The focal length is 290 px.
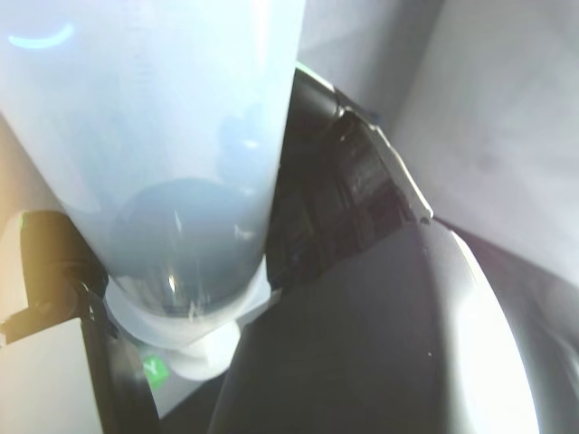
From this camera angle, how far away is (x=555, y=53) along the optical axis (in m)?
0.247

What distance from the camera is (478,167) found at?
1.169 feet

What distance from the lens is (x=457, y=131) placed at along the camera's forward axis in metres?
0.344

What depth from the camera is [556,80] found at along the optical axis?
0.849ft

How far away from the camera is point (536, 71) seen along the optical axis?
26.5cm

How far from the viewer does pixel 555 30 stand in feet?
0.778

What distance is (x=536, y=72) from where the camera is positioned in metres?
0.266

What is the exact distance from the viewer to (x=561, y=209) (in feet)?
1.057

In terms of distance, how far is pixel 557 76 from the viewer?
10.11 inches

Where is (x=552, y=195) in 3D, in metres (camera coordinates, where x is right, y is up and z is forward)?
(0.272, 0.033, 0.321)
